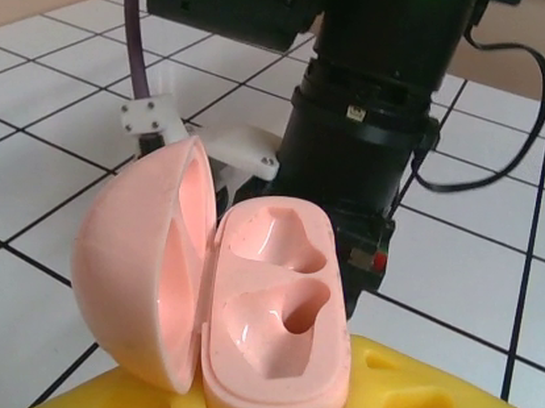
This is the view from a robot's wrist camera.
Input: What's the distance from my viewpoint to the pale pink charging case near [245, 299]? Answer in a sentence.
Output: Seen from the camera, the pale pink charging case near [245, 299] lies at a depth of 0.078 metres.
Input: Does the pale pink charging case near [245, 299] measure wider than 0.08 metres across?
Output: No.
